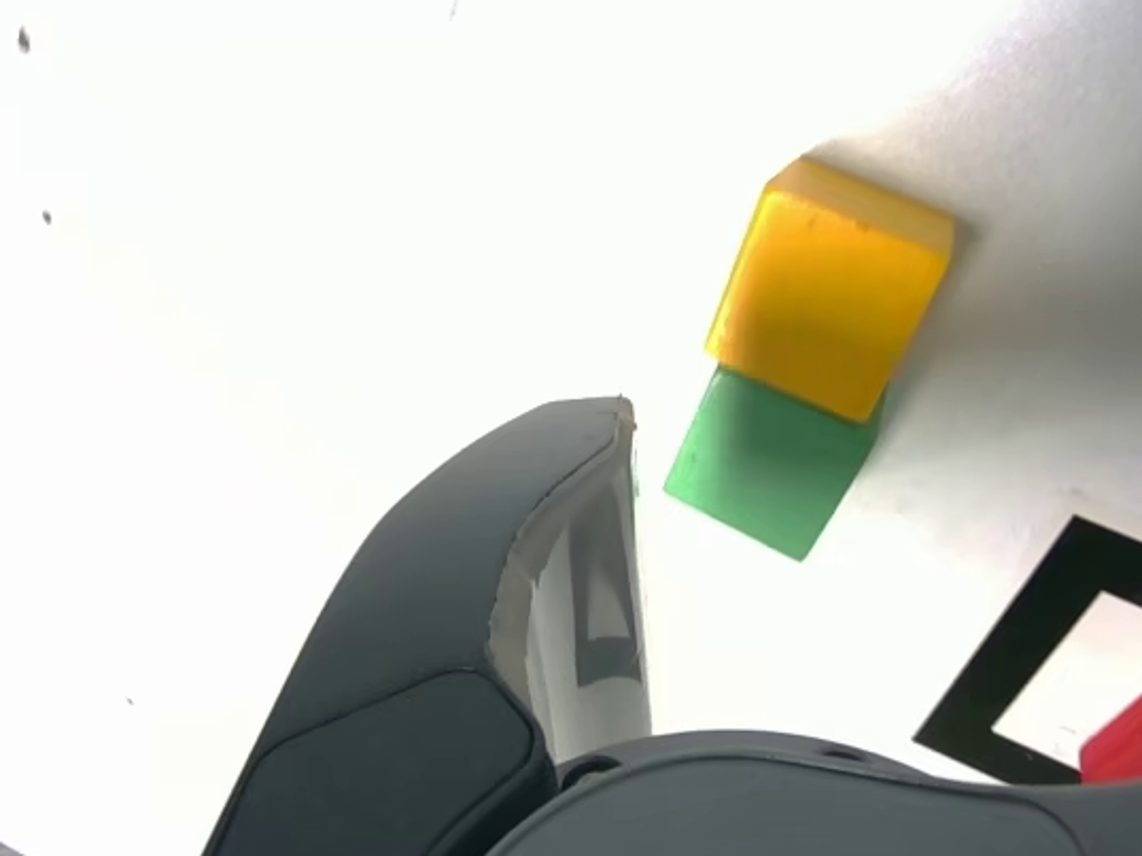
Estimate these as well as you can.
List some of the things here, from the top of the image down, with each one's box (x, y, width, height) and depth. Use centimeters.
yellow cube: [707, 157, 246, 266]; 17.3 cm
green cube: [664, 367, 217, 194]; 20.2 cm

